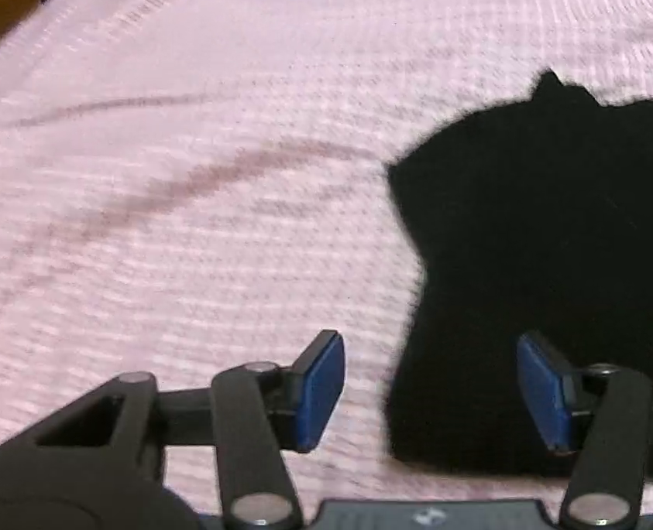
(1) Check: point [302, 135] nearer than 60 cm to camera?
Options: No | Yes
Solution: Yes
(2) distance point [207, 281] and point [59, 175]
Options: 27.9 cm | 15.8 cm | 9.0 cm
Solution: 15.8 cm
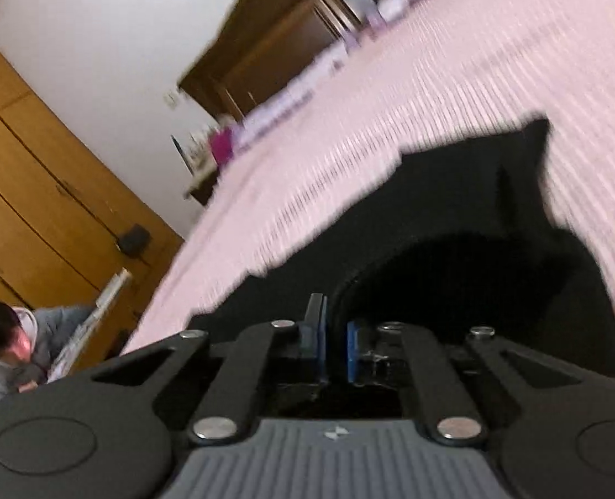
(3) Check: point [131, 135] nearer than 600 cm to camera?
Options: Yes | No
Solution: Yes
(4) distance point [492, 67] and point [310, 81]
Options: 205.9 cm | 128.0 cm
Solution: 128.0 cm
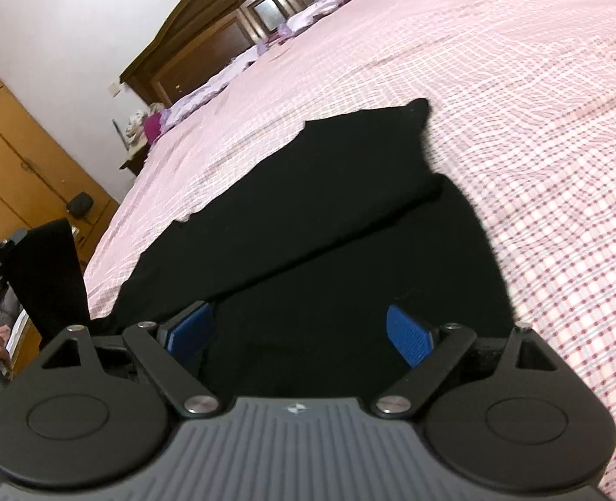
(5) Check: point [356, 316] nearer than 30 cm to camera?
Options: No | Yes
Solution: Yes
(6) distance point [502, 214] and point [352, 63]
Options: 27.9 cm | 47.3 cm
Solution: 47.3 cm
